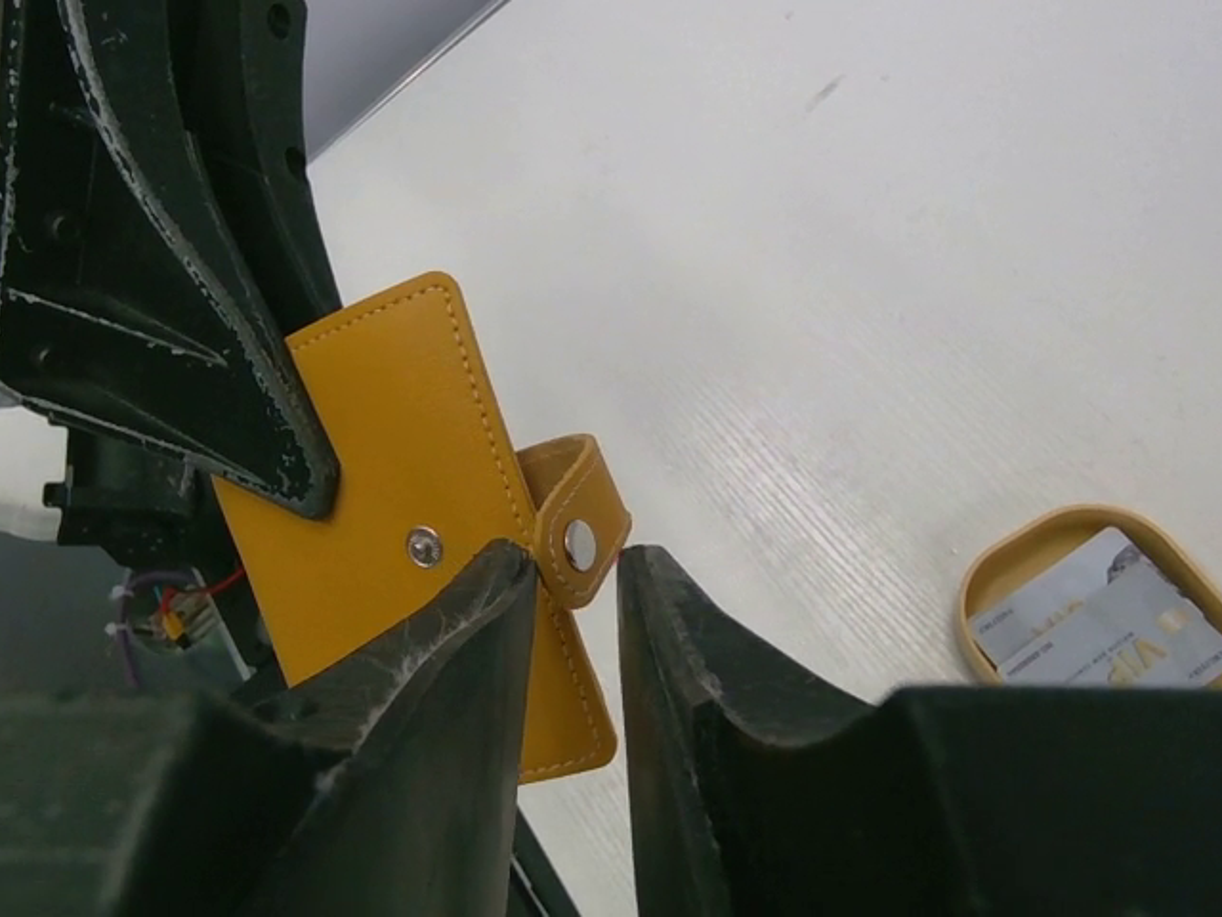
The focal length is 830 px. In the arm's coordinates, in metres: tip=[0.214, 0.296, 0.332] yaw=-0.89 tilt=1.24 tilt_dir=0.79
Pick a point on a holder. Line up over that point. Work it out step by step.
Holder: at (396, 459)
Spot straight below the gripper: (593, 568)
Gap right in the picture ~ -0.038 m
Gap up in the picture ~ 0.023 m
Picture right, in the arm's axes = (cos(yaw), sin(yaw)) = (cos(-0.89), sin(-0.89)) = (0.629, -0.777)
Picture up, in the arm's axes = (-sin(yaw), cos(yaw)) = (0.777, 0.629)
Move = gap right * picture right + gap up * picture up = -0.038 * (0.629, -0.777) + 0.023 * (0.777, 0.629) = (-0.006, 0.044) m
Target = tip + move = (0.214, 0.296) + (-0.006, 0.044) = (0.208, 0.340) m
Length of the move = sqrt((-0.006)**2 + 0.044**2) = 0.044 m
Lined up already (within 0.02 m)? 0.044 >= 0.02, so no
